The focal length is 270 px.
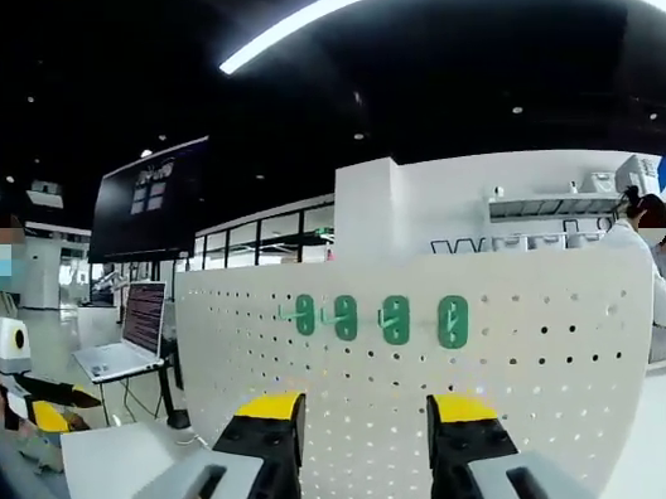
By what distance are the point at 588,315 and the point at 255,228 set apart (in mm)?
5121

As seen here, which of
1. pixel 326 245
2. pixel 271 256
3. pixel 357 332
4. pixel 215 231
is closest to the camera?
pixel 357 332

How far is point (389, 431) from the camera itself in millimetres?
212

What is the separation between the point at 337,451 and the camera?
240 millimetres

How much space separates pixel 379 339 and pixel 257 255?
15.761 ft

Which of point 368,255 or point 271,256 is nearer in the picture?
point 368,255

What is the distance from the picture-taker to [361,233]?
289.3 centimetres

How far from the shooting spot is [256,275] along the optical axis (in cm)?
33.5

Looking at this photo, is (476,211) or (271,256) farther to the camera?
(271,256)

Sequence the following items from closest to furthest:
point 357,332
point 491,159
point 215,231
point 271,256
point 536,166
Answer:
point 357,332, point 536,166, point 491,159, point 271,256, point 215,231

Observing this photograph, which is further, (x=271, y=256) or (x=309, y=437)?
(x=271, y=256)

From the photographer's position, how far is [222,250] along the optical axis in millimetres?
5433

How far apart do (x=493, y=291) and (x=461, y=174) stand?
2.829m

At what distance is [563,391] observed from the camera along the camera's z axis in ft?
0.433

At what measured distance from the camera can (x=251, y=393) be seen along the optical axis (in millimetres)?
325

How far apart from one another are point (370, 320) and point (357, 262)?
0.186 ft

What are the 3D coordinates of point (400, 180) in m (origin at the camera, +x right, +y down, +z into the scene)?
(0.767, -0.808, 2.961)

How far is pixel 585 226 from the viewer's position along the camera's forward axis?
177.6cm

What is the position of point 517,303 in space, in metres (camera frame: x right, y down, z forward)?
(0.144, 0.040, 0.170)

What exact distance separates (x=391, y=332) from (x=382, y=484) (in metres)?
0.183

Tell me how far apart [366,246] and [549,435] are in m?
2.725

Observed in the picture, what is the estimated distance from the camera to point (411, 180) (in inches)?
114.75

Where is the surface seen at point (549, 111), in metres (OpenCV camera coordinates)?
(1.979, -1.392, 1.650)
